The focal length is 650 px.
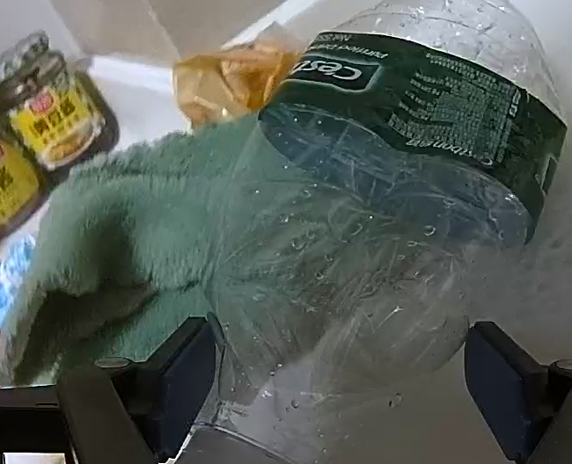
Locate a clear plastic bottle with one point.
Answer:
(414, 167)

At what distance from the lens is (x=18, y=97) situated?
0.431 m

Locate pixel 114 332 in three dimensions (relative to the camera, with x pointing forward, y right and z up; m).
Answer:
(0.200, -0.053, -0.032)

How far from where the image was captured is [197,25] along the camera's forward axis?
0.320 m

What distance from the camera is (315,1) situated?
1.105 ft

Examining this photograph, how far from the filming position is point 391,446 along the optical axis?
0.584 ft

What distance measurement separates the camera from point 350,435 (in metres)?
0.187

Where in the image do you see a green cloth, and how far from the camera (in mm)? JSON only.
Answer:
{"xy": [132, 220], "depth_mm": 209}

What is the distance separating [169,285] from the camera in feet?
0.664

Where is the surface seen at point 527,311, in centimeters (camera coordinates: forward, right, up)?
(18.7, 7.1, -2.5)

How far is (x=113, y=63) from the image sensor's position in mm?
431

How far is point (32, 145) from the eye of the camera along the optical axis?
1.480 feet

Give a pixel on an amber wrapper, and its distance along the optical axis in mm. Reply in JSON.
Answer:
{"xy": [229, 79], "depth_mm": 269}
